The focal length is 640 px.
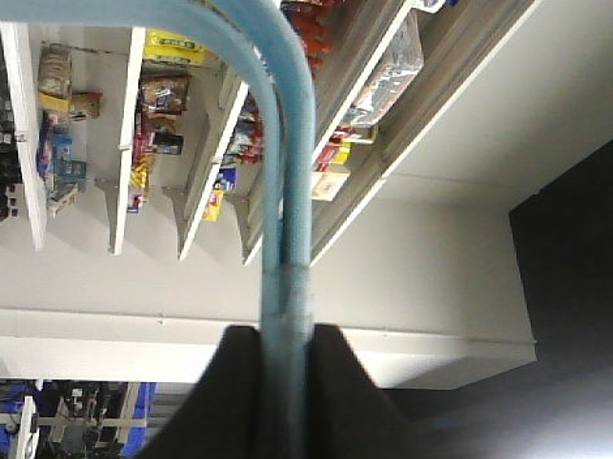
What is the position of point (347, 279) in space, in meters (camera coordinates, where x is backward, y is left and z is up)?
(-3.236, -0.205, -0.251)

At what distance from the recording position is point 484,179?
3347 millimetres

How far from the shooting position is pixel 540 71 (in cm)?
250.7

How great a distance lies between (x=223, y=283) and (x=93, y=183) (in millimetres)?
749

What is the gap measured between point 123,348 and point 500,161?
1.985 metres

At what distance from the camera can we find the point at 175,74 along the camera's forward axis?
2173mm

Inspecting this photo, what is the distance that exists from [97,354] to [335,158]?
1.520 meters

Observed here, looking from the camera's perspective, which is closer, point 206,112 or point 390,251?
point 206,112

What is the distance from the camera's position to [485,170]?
3253mm

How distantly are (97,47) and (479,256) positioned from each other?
7.543 feet

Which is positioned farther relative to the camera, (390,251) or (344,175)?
(390,251)

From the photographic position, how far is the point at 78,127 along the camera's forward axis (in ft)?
8.202

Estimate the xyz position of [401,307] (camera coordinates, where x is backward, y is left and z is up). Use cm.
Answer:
(-326.4, -47.3, -38.8)

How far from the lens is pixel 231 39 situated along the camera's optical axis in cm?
12.3

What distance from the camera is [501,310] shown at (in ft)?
11.257

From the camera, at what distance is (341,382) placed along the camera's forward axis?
94 mm

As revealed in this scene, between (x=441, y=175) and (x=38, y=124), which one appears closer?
(x=38, y=124)

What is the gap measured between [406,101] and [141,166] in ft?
3.109

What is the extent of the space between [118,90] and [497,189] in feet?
6.833

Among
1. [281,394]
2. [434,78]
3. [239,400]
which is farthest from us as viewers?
[434,78]

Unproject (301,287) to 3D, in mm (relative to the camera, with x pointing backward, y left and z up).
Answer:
(-115, 1, -10)

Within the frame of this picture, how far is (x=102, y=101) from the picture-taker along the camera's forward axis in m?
2.344

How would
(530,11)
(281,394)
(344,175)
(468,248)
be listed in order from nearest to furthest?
(281,394) < (530,11) < (344,175) < (468,248)
